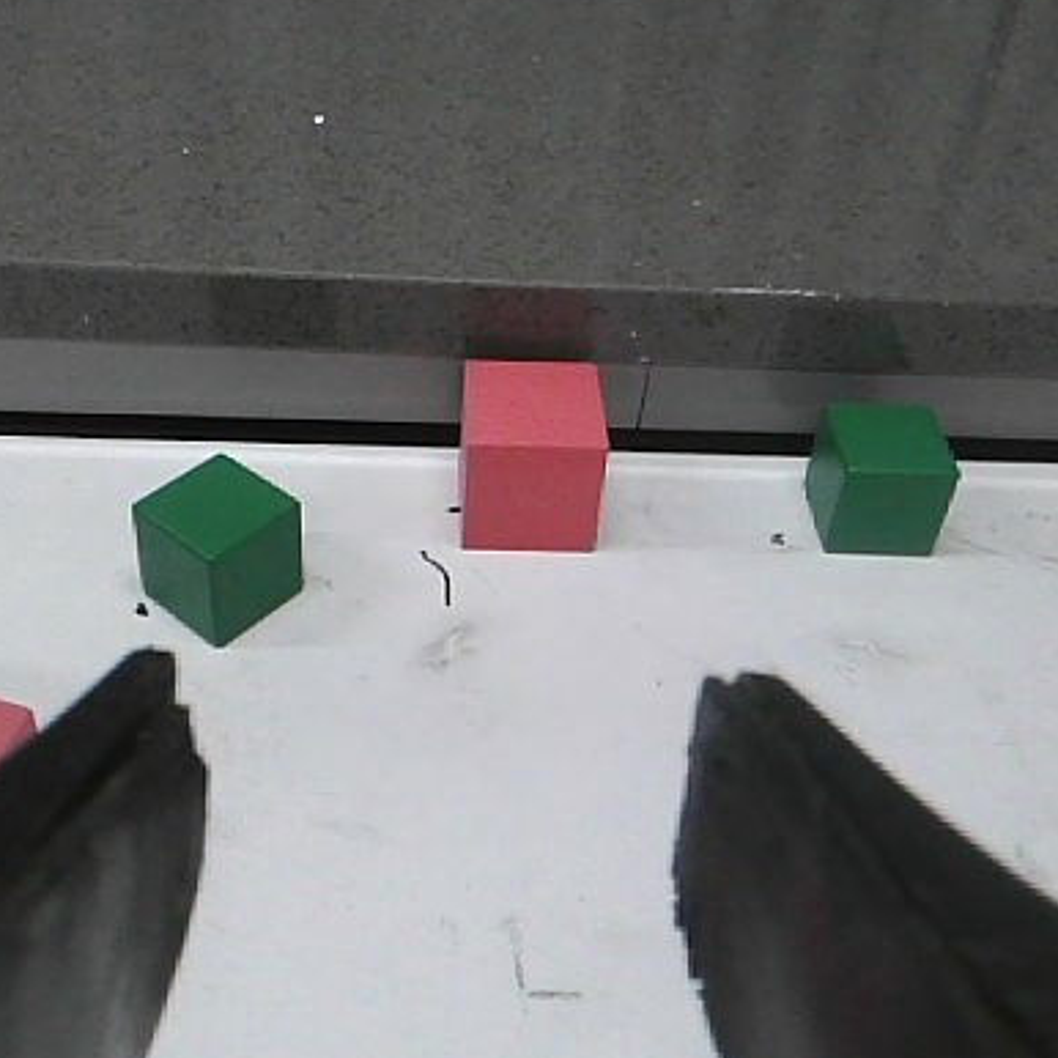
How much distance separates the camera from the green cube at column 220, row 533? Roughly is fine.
approximately 52 cm
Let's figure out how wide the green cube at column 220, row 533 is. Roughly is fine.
approximately 7 cm
